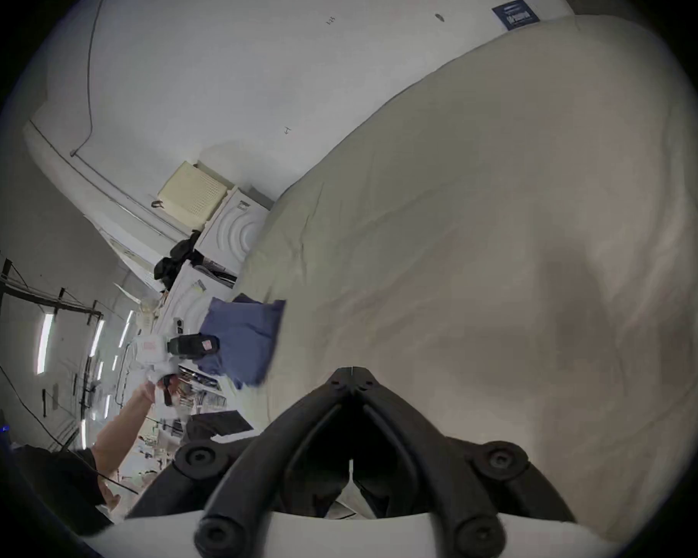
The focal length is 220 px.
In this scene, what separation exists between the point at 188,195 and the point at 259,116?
78.8 centimetres

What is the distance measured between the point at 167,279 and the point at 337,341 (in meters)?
1.346

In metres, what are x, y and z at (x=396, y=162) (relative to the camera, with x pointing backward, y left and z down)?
(-0.344, -0.083, -0.205)

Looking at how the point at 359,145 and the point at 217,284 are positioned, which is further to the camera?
the point at 217,284

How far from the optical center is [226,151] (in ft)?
4.032

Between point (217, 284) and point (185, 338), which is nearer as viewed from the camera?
point (185, 338)

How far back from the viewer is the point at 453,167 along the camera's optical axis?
228mm

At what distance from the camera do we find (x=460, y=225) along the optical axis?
18.6cm

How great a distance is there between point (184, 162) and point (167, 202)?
1.216ft

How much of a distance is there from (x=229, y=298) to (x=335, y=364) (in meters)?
1.096

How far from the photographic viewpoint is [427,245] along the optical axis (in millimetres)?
210

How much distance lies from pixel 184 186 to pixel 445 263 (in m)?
1.800

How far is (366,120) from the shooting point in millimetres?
848

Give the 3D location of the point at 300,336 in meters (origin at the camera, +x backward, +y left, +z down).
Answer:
(-0.315, 0.073, 0.086)

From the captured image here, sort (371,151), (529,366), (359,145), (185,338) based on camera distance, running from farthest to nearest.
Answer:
(359,145) → (371,151) → (185,338) → (529,366)

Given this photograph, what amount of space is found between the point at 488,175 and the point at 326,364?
0.278m

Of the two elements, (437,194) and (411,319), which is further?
(437,194)

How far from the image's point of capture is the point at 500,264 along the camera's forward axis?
141mm

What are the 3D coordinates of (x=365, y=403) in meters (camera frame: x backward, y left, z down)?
(-0.077, -0.006, 0.049)

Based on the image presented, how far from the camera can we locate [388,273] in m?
0.236

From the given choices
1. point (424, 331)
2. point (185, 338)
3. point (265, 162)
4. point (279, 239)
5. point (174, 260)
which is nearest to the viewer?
point (424, 331)

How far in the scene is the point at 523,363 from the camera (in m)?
0.101

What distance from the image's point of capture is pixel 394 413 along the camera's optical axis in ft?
0.219
